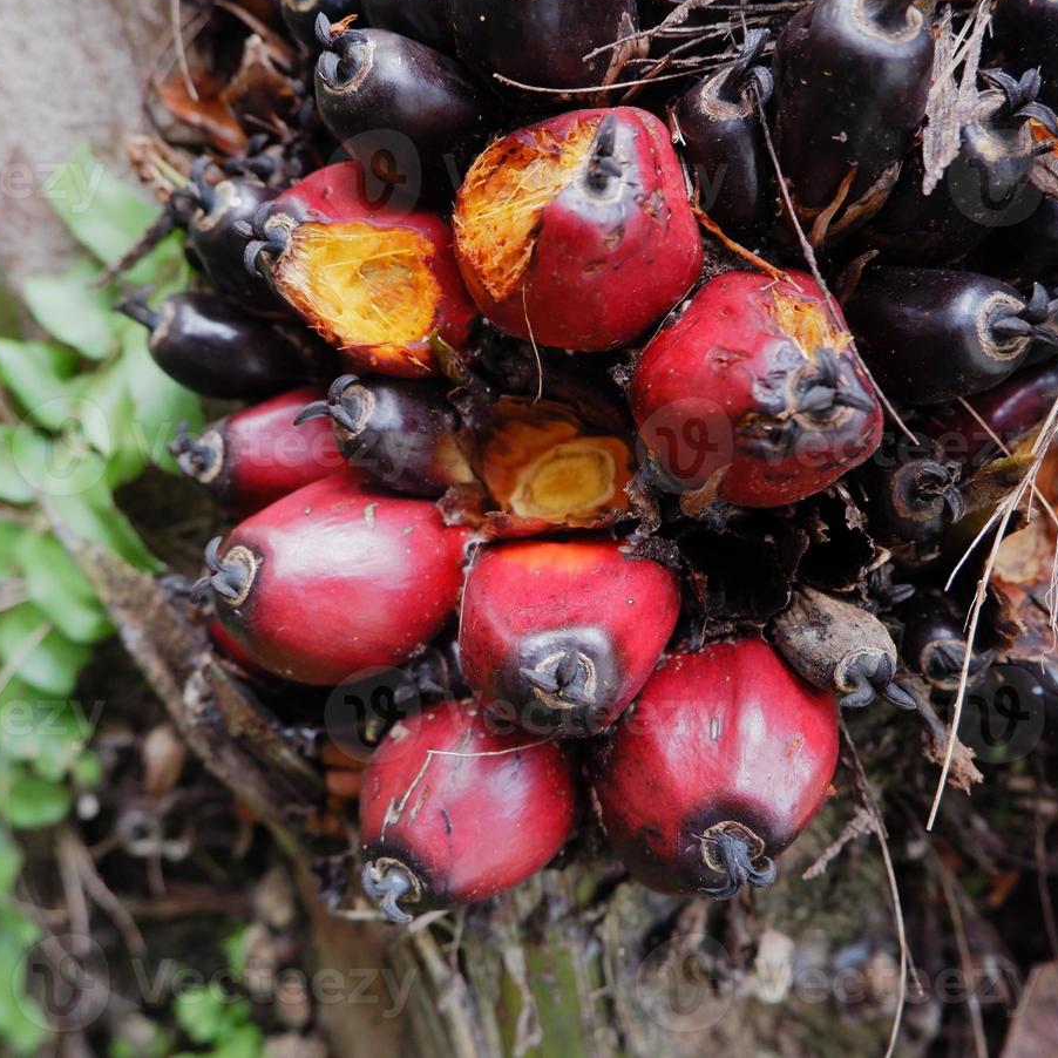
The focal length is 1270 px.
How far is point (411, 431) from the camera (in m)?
0.19
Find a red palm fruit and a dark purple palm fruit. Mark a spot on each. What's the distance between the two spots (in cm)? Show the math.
Red palm fruit: at (336, 581), depth: about 18.7 cm
Dark purple palm fruit: at (850, 96), depth: about 16.6 cm
Offset across the image: about 9.5 cm
Depth offset = 18.7 - 16.6 = 2.1 cm
Distance = sqrt(offset across the image^2 + depth offset^2) = sqrt(9.5^2 + 2.1^2) = 9.7 cm
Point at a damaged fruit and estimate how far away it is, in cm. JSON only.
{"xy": [755, 392], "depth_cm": 15.9}
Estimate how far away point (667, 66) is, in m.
0.19
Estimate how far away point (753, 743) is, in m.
0.18
